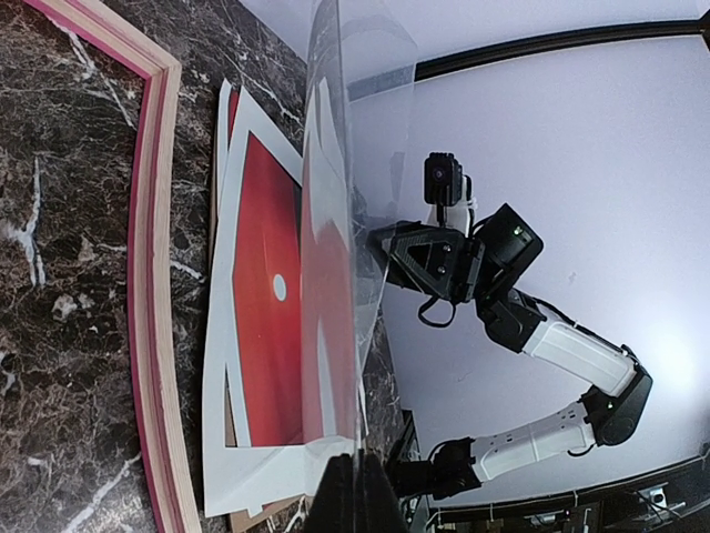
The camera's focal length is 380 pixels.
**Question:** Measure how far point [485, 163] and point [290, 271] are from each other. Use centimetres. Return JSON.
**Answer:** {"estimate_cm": 52.4}

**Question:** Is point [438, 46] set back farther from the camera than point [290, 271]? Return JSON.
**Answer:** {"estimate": true}

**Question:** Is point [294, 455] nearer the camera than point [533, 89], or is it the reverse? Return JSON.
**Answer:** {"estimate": "point [294, 455]"}

